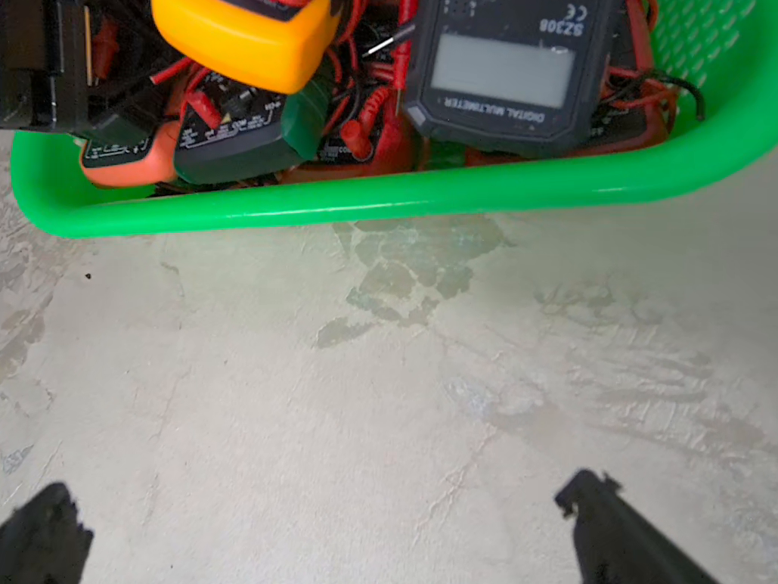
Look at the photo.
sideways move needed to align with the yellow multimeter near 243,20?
30 millimeters to the left
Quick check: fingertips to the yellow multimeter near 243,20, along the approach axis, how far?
130 millimeters
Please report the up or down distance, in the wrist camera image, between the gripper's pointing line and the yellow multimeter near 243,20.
68 millimeters up
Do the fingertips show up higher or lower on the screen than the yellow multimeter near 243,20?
lower
